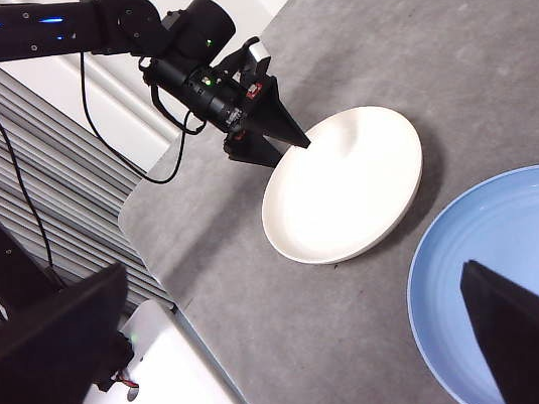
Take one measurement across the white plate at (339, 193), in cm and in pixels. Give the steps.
Physical size ≈ 19.0 cm
Opposite edges: (275, 248), (411, 125)
Size in pixels = √((411 - 275)² + (248 - 125)²) = 183 px
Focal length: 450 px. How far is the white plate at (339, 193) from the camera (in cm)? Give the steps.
Depth = focal length · physical size / size in pixels = 450 · 19.0 / 183 = 46.7 cm
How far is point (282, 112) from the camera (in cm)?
49.1
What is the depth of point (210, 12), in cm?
46.6
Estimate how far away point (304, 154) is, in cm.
54.9
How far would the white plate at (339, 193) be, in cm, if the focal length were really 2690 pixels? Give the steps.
Depth = focal length · physical size / size in pixels = 2690 · 19.0 / 183 = 279.3 cm
